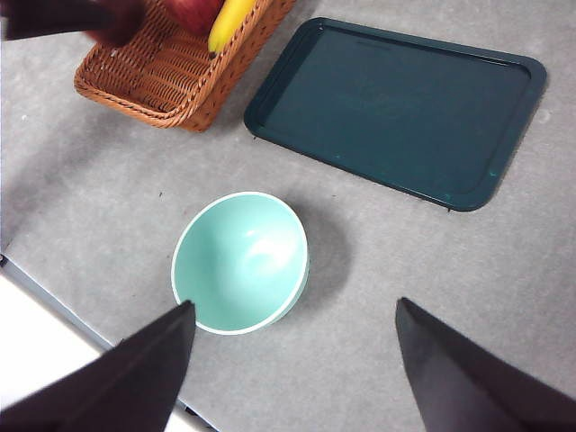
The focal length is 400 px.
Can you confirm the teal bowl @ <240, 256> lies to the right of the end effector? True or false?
false
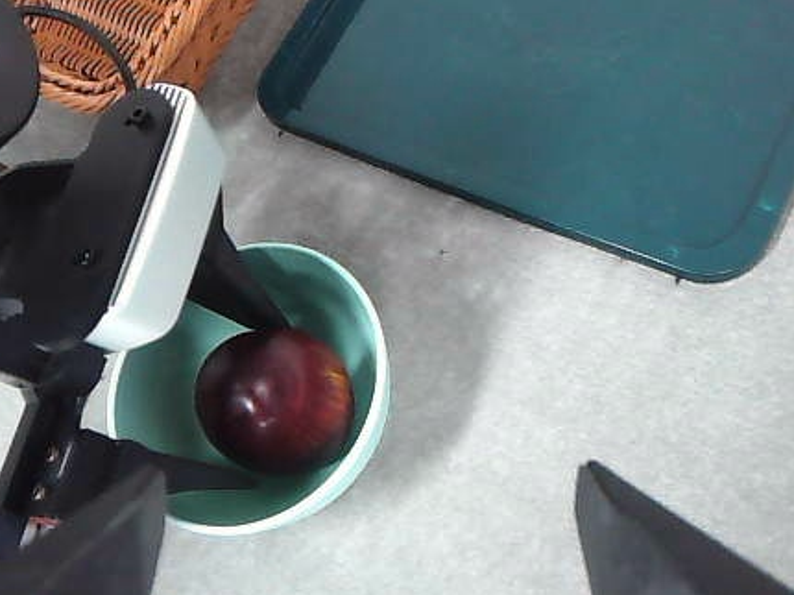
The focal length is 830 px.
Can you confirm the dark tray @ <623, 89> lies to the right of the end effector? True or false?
true
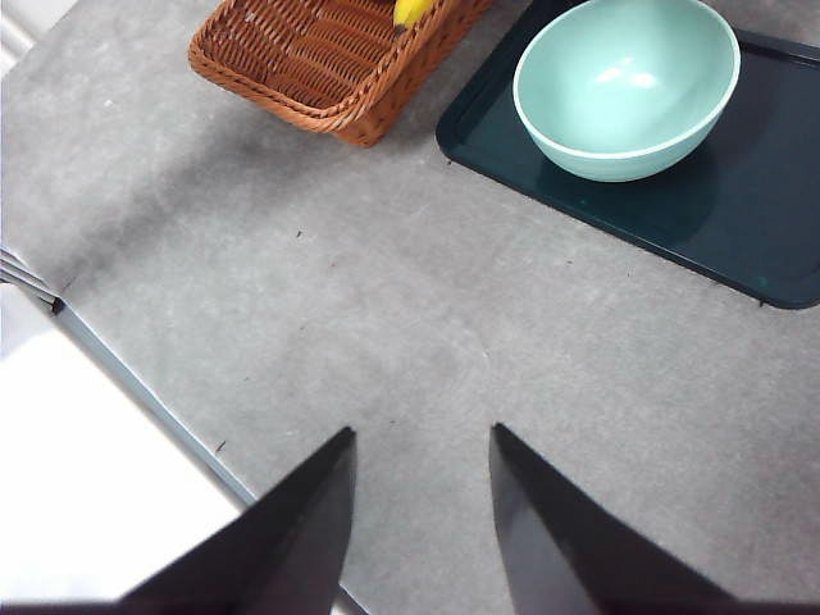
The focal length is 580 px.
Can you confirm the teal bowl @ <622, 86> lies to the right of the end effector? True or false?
true
